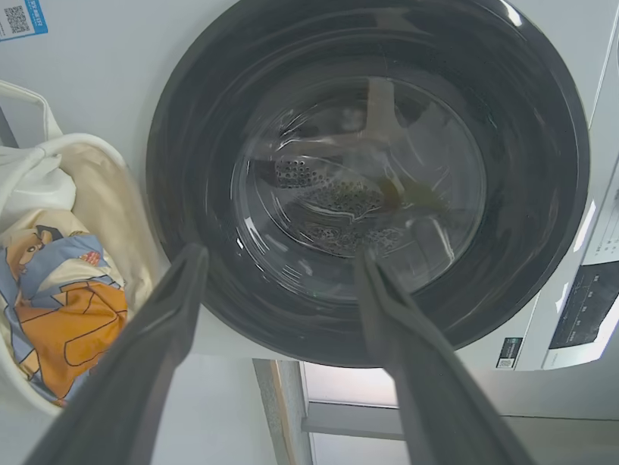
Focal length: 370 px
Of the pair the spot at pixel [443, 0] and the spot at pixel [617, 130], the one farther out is the spot at pixel [617, 130].
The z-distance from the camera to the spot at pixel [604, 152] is 0.391 m.
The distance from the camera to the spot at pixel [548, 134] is 0.353 m.
